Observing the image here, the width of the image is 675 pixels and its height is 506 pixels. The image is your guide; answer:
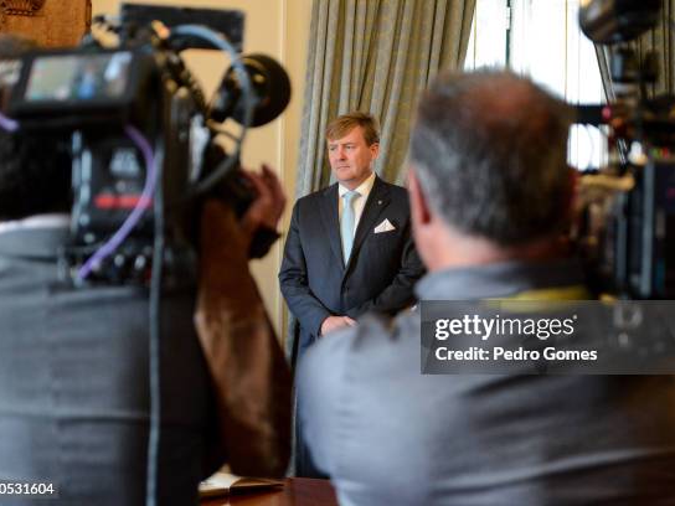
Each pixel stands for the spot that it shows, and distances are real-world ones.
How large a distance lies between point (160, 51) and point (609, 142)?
0.63 m

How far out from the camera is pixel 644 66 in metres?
1.43

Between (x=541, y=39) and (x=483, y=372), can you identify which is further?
(x=541, y=39)

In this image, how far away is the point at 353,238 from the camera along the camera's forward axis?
12.8ft

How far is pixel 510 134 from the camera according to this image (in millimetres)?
1142

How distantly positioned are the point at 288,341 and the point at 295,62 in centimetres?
133

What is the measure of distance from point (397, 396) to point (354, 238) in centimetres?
269

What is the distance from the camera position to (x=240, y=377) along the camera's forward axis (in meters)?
1.35

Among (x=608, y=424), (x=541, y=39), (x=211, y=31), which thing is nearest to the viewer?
(x=608, y=424)

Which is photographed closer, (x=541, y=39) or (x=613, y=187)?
(x=613, y=187)

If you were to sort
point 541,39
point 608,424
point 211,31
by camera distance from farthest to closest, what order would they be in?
point 541,39 → point 211,31 → point 608,424

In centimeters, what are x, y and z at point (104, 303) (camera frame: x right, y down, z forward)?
(-33, 7, 137)

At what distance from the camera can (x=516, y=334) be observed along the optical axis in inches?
47.4

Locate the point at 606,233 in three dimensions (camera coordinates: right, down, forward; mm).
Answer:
(343, -25, 1230)

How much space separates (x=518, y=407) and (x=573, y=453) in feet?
0.29

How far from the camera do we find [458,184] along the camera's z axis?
3.78ft

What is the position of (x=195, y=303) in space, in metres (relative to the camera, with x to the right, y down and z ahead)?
(-0.20, 0.07, 1.38)

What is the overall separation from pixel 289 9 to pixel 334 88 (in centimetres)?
43

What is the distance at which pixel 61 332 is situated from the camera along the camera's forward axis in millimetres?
1371

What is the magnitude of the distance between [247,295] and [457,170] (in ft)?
1.25

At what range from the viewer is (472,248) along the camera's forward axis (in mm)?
1183

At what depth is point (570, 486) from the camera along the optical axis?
46.4 inches
